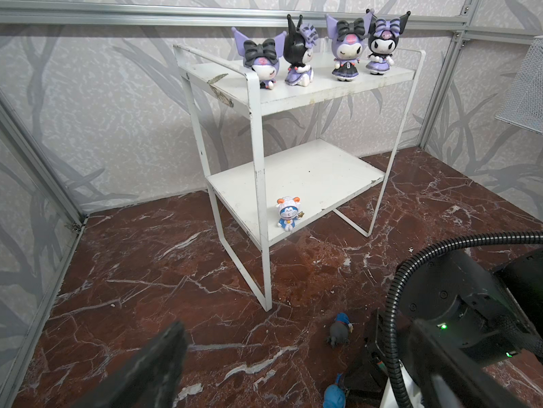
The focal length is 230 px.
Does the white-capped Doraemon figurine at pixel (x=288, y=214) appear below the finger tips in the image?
No.
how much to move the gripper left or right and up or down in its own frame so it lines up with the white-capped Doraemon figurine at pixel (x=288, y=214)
1.0 centimeters left, then 6.6 centimeters down.
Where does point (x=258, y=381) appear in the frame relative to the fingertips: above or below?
Below.
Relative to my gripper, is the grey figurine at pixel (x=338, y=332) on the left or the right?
Right.
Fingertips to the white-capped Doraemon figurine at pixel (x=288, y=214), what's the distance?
Around 22.5 centimeters.
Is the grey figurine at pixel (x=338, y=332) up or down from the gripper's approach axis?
Down.
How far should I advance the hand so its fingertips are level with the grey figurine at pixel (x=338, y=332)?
Around 17.9 centimeters.
